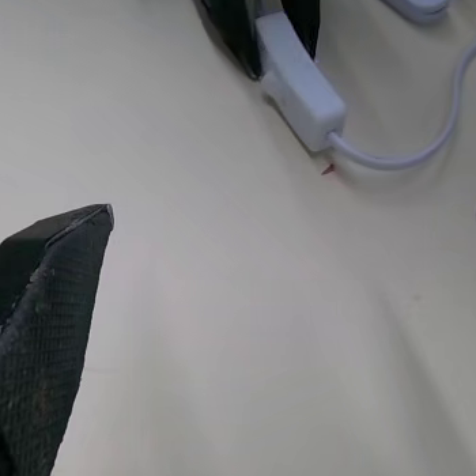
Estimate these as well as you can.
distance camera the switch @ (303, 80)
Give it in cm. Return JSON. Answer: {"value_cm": 20}
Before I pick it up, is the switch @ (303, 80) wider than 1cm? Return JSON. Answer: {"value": true}
